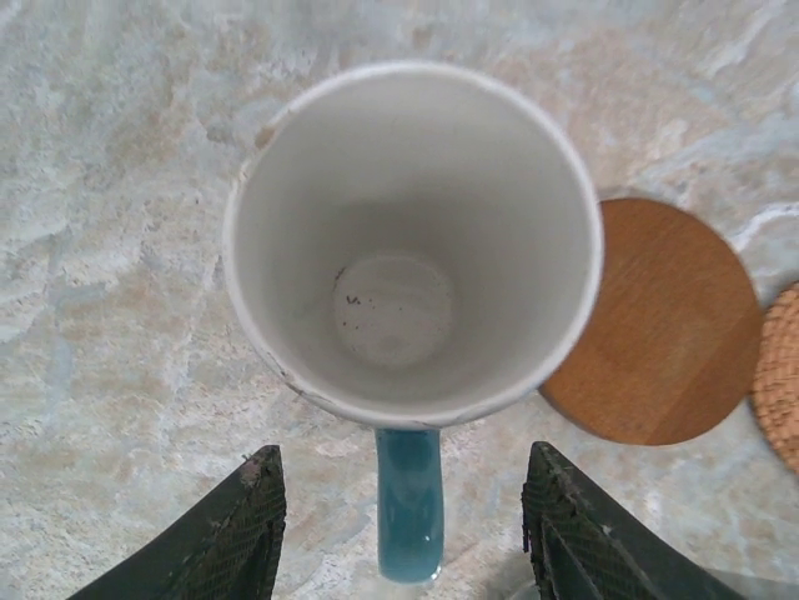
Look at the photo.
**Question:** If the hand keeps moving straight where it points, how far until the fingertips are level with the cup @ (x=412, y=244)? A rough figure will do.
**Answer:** 11 centimetres

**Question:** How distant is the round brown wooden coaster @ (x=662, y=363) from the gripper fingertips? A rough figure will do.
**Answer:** 16 centimetres

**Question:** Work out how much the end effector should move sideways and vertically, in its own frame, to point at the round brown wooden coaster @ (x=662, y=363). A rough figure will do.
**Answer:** 11 centimetres right and 5 centimetres down

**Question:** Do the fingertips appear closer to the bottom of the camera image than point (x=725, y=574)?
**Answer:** no

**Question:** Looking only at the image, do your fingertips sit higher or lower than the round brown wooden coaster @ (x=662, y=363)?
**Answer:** lower

